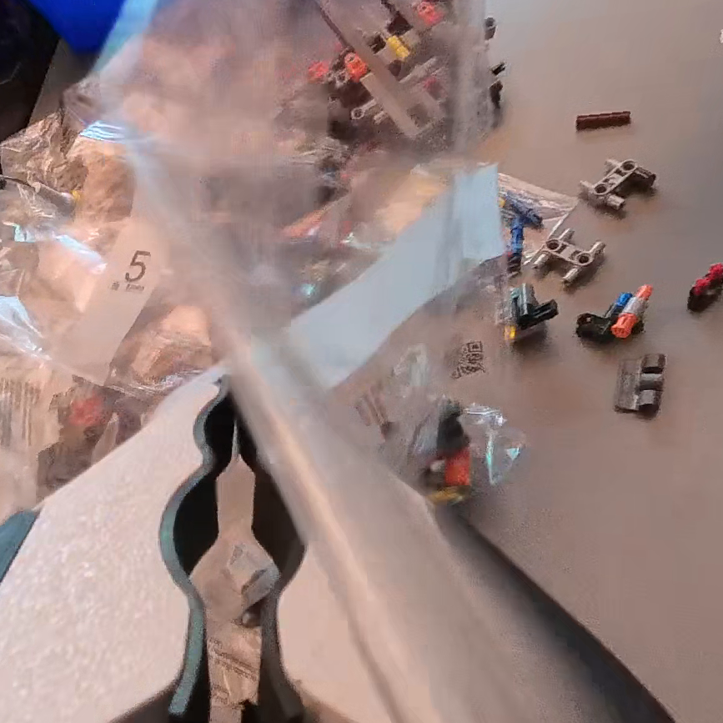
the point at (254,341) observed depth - 8.6 centimeters
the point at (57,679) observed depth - 6.2 centimeters
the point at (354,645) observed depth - 7.2 centimeters
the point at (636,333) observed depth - 31.9 centimeters
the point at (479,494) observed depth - 29.5 centimeters
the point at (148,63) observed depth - 10.1 centimeters
